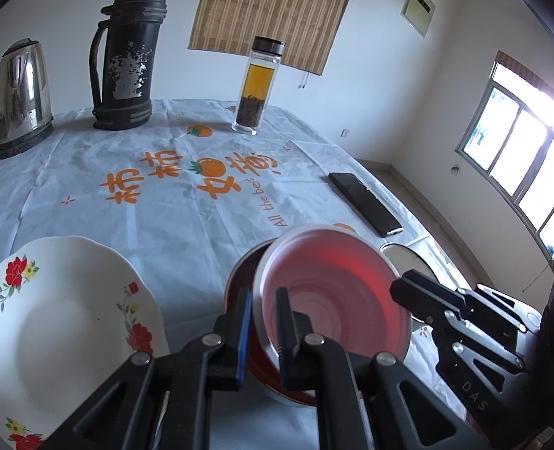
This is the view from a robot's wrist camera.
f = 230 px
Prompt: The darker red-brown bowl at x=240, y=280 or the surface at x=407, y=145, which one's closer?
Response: The darker red-brown bowl at x=240, y=280, it seems.

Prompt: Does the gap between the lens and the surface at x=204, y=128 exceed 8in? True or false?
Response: true

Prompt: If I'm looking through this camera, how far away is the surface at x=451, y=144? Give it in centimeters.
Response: It's roughly 231.4cm from the lens.

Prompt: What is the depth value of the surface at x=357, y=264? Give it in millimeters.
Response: Approximately 170mm.

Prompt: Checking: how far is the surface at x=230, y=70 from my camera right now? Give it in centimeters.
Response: Depth: 146.5cm.

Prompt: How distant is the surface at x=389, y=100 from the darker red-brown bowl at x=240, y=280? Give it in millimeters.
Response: roughly 2987mm

